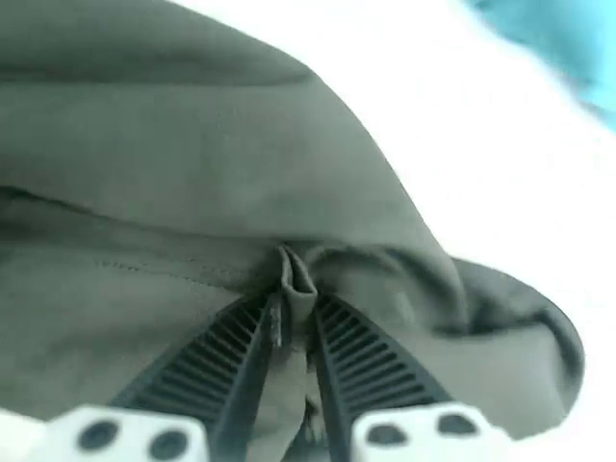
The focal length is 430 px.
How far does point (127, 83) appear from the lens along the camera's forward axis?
0.120 meters

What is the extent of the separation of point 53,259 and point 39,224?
0.011 metres

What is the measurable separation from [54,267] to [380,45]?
0.120 m

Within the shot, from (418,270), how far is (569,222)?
2.29 inches

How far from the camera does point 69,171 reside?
0.123m

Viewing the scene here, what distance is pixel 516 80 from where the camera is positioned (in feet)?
0.433

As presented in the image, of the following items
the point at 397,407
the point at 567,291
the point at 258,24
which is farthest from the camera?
the point at 567,291

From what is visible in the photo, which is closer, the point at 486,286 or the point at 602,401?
the point at 486,286

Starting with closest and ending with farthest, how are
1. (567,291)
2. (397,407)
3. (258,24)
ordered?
1. (397,407)
2. (258,24)
3. (567,291)

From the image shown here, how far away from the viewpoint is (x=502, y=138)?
13.9 cm

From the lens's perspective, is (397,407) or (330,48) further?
(330,48)

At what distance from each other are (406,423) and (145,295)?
0.309ft

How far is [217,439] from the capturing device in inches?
3.05

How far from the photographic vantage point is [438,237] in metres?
0.150

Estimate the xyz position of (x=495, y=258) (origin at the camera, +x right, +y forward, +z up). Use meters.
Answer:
(0.063, 0.153, -0.010)

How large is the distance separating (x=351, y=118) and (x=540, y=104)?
0.060 meters

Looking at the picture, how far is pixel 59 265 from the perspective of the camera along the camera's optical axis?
13.6cm

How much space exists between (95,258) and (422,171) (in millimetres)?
107

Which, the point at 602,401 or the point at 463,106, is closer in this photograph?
the point at 463,106

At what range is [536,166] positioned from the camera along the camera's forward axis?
14.2cm

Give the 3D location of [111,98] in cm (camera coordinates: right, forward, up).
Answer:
(-5.7, 12.0, 3.7)

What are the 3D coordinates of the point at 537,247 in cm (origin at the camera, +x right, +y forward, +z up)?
(7.7, 15.3, -0.6)

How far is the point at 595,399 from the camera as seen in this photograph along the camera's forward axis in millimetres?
177
